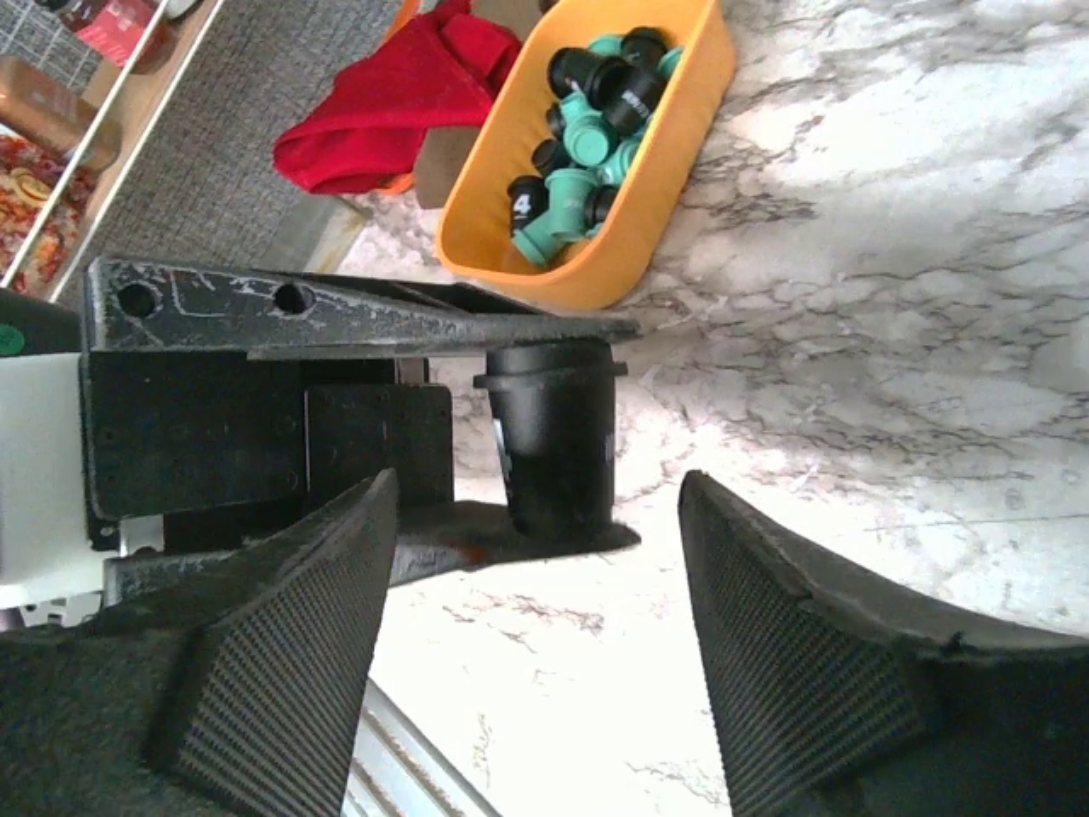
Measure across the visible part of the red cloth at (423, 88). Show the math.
True span ~ 23.2 cm
Edge pixels: (296, 183), (504, 29)
Apparent span = sqrt((504 - 296)**2 + (183 - 29)**2) = 259 px
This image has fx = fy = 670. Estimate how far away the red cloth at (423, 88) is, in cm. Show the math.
Distance = focal length * true span / apparent span = 670 * 23.2 / 259 = 60.0 cm
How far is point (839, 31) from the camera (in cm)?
42.2
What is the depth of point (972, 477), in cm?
29.1
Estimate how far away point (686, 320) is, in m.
0.411
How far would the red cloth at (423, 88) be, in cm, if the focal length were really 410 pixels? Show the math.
Distance = focal length * true span / apparent span = 410 * 23.2 / 259 = 36.7 cm
